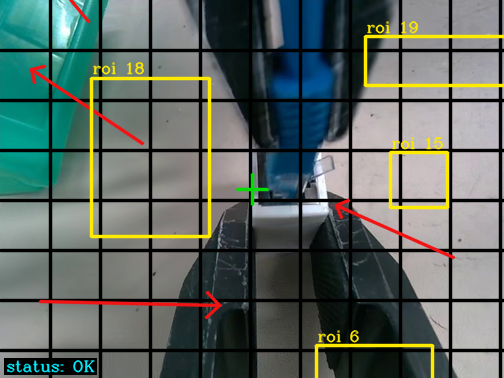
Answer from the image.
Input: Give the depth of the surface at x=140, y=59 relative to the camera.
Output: approximately 14.3 cm
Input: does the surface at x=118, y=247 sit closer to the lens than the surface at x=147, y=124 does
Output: yes
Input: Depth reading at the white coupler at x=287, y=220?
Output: approximately 7.5 cm
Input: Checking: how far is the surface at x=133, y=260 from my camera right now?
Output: approximately 10.0 cm
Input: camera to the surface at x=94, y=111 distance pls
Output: approximately 13.3 cm
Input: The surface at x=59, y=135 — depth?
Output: approximately 10.4 cm
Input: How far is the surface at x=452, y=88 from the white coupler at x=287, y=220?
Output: approximately 8.8 cm
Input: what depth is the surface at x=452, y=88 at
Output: approximately 11.3 cm
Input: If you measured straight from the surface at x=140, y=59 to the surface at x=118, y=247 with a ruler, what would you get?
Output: approximately 9.0 cm
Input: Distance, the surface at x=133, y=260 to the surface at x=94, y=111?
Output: approximately 7.2 cm
